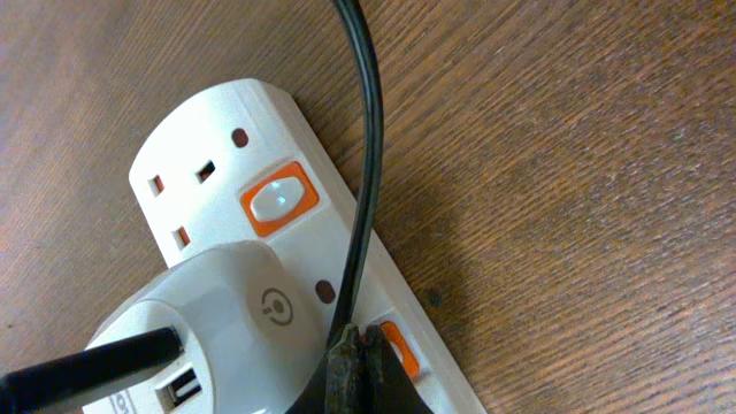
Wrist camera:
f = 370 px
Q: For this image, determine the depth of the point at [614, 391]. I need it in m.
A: 0.096
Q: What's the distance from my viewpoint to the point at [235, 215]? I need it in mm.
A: 116
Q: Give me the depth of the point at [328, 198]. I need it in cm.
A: 10.9
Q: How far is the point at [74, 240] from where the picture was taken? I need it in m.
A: 0.202
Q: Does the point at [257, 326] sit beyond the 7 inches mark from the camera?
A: No.
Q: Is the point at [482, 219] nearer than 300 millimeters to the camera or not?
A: Yes.
